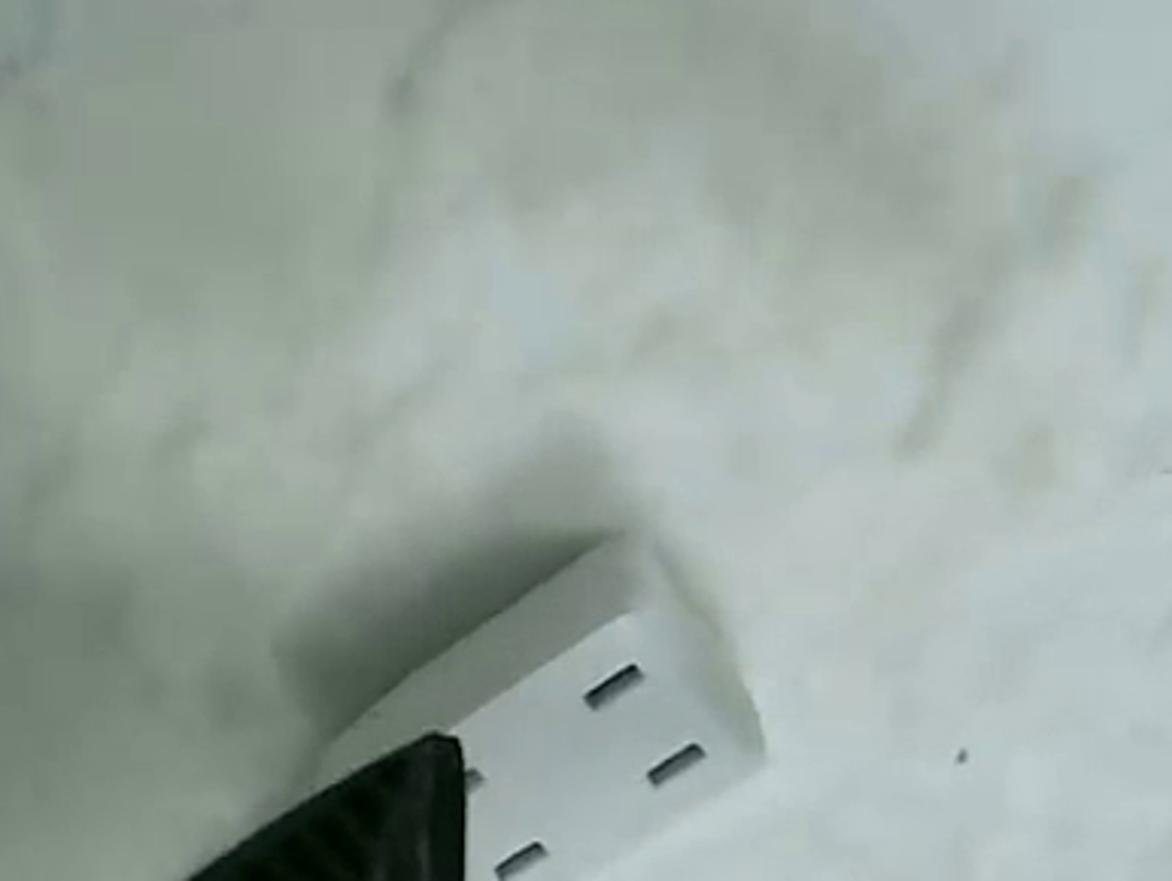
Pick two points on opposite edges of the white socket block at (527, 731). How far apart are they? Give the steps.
Actual size ~ 3.2 cm
Endpoints: (460, 638), (616, 855)
Apparent size = sqrt((616 - 460)**2 + (855 - 638)**2) = 267 px
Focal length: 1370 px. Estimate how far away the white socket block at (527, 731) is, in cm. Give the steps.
Distance = focal length * actual size / apparent size = 1370 * 3.2 / 267 = 16.4 cm
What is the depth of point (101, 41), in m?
0.144
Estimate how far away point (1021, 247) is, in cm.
15.2
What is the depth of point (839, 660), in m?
0.171
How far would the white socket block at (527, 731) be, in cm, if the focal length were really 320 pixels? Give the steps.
Distance = focal length * actual size / apparent size = 320 * 3.2 / 267 = 3.8 cm
